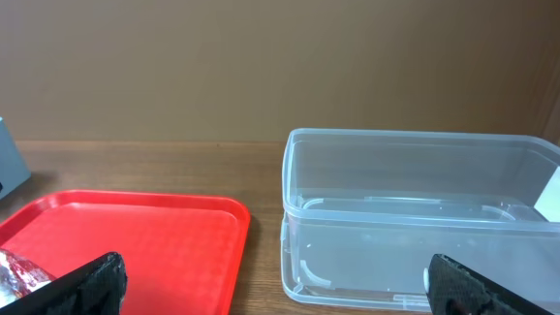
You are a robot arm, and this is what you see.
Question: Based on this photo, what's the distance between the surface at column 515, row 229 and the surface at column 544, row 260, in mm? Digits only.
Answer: 70

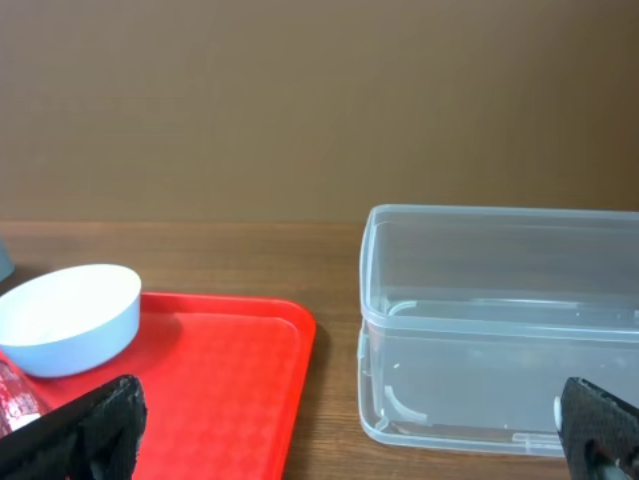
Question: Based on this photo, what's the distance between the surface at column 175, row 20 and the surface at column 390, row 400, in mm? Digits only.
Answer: 493

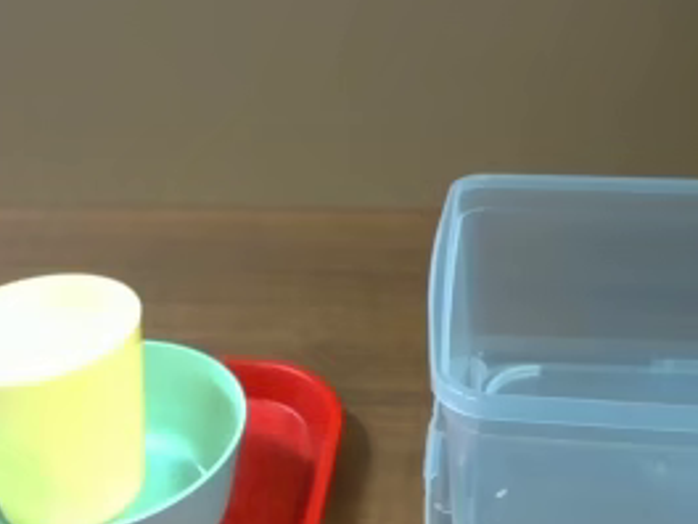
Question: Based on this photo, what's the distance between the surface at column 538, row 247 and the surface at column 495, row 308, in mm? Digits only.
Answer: 43

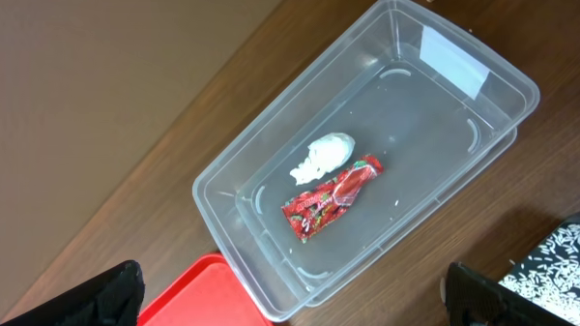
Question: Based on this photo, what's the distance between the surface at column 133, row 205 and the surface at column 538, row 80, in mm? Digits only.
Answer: 603

